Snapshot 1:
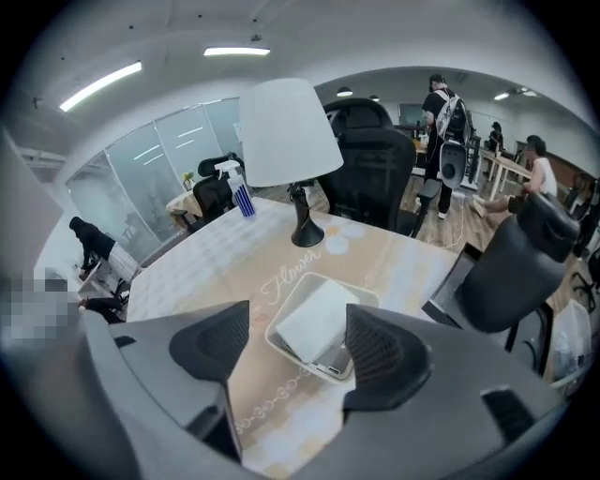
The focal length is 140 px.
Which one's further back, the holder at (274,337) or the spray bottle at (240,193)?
spray bottle
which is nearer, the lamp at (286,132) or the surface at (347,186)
lamp at (286,132)
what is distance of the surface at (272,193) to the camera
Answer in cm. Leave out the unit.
304.3
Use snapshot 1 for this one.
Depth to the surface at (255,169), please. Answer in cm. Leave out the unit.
23.9
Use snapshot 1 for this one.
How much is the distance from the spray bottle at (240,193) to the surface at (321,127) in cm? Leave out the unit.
42.1
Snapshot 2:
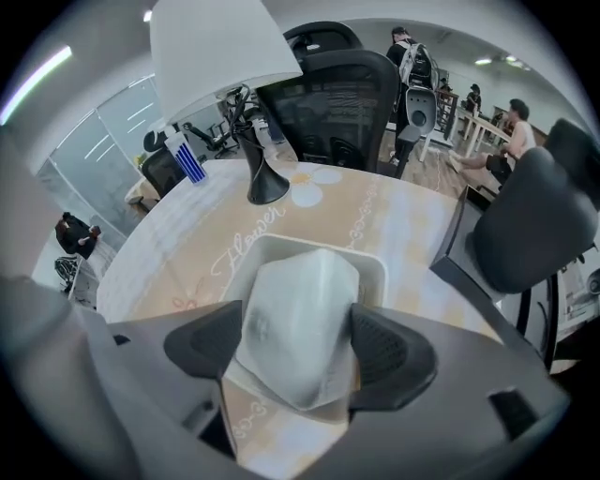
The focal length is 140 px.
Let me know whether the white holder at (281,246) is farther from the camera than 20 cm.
No
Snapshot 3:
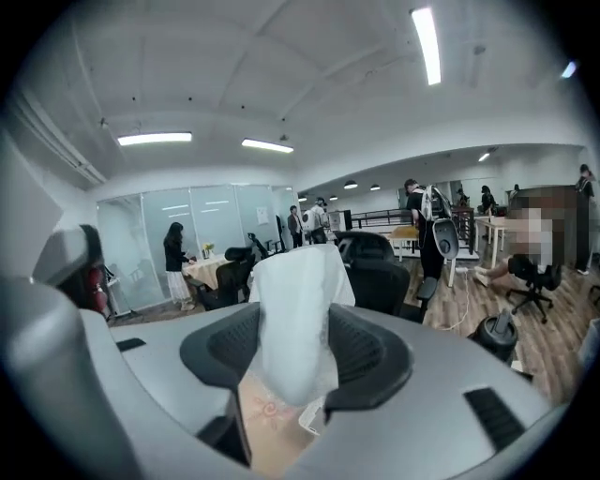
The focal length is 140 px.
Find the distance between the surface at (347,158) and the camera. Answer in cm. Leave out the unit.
329.1
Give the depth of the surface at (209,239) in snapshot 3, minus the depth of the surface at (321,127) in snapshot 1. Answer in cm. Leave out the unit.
283.4
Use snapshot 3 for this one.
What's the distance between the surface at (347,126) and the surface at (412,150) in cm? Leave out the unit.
174.9
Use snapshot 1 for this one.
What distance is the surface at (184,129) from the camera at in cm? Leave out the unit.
203.0
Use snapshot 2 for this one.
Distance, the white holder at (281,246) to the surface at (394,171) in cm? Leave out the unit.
94.3
